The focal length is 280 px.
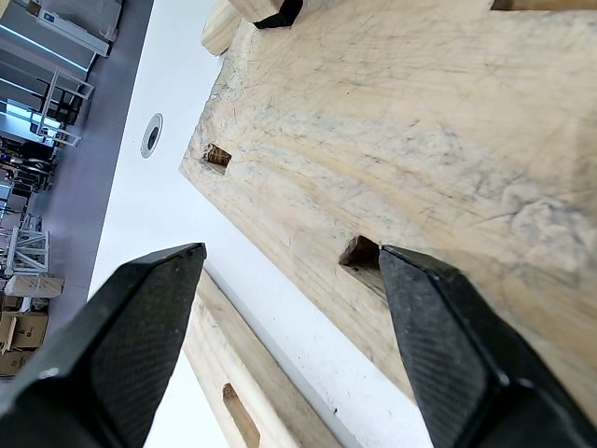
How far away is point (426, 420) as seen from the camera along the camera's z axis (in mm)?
70

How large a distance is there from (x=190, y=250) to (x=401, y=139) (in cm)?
8.0

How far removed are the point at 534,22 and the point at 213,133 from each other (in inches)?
6.72

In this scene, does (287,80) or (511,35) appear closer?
(511,35)

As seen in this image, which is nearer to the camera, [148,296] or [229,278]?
[148,296]

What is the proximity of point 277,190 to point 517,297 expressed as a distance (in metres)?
0.10

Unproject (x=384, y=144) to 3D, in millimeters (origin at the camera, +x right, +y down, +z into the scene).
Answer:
(31, -34, 101)

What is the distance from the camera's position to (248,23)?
0.636ft

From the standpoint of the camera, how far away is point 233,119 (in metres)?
0.18

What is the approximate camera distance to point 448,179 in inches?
3.39

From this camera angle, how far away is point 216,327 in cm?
15.3

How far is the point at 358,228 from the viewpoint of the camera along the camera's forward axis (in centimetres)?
10.2

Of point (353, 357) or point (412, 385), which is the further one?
point (353, 357)

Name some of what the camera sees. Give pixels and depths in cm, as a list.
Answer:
- board [419,120]: 9.5 cm

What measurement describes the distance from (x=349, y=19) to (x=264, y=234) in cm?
10.3

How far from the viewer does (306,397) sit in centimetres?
12.7

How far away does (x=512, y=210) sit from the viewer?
7.6 cm

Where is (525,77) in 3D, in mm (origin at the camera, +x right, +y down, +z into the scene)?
(64, -45, 79)
